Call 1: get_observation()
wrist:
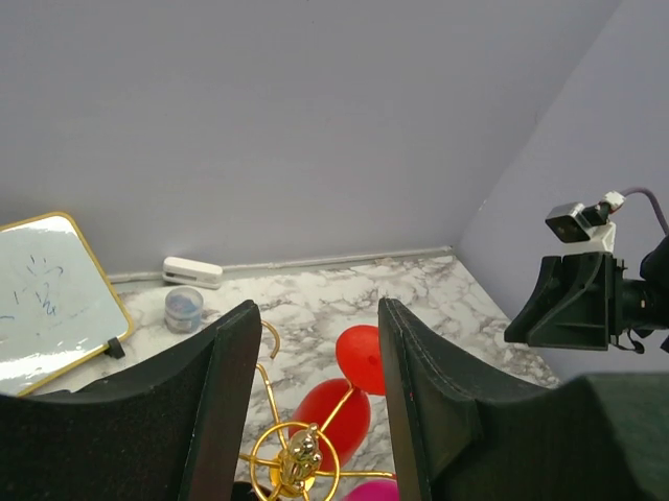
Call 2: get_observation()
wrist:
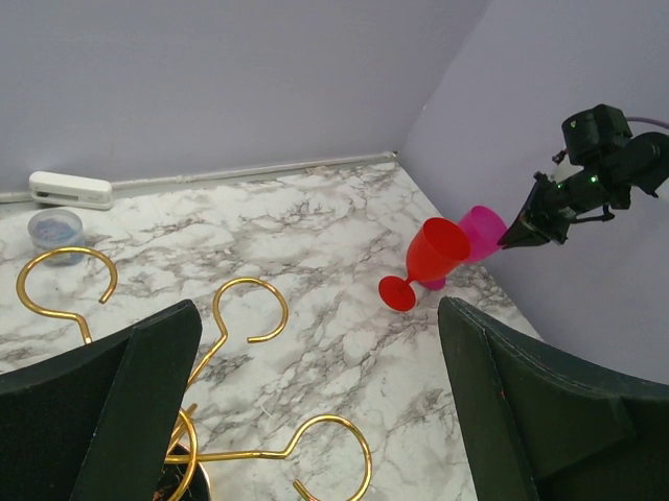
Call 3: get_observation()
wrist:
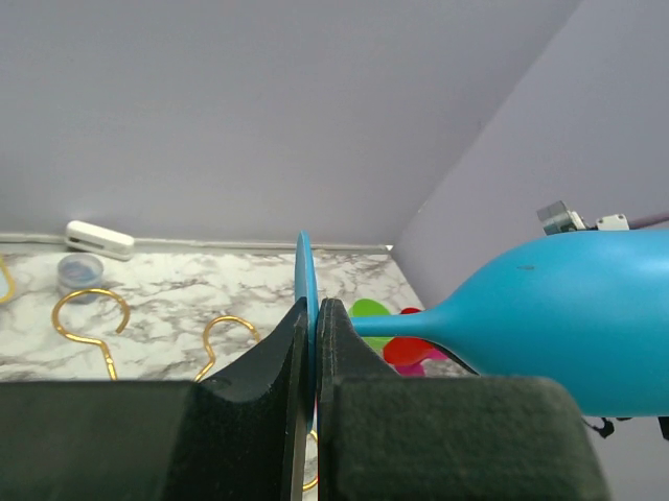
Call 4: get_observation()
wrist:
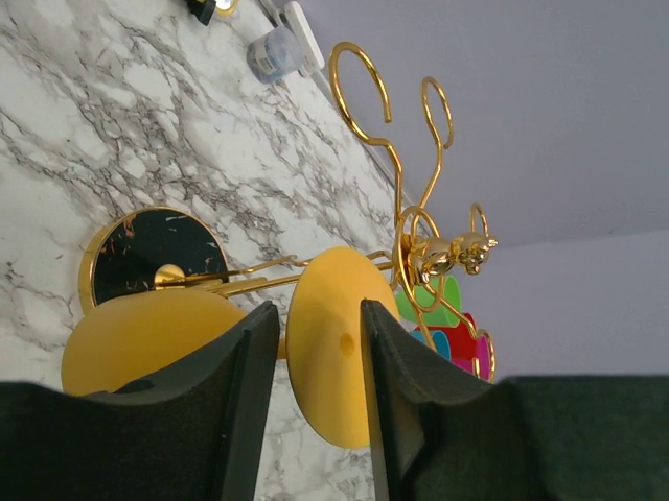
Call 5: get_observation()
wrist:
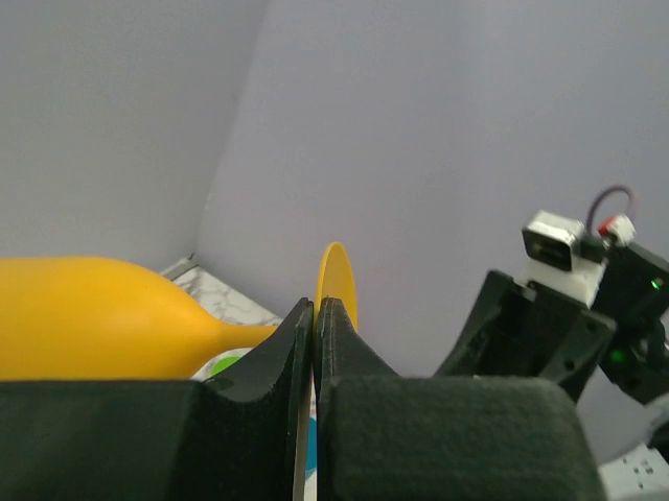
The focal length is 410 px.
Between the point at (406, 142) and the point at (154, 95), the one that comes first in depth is the point at (154, 95).
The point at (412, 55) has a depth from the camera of 69 cm.
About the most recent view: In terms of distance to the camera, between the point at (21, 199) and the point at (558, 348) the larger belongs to the point at (21, 199).
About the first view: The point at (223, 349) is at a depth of 10 cm.
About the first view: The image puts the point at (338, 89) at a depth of 66 cm.
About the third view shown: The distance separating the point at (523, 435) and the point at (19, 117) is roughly 69 cm.
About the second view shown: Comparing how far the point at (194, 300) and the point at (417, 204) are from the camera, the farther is the point at (417, 204).
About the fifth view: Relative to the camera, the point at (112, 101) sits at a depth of 55 cm.
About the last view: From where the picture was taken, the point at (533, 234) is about 33 cm away.
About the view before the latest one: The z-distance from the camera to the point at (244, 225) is 53 cm.
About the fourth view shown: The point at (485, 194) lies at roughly 92 cm from the camera.
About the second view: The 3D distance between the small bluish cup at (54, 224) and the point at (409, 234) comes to 61 cm.
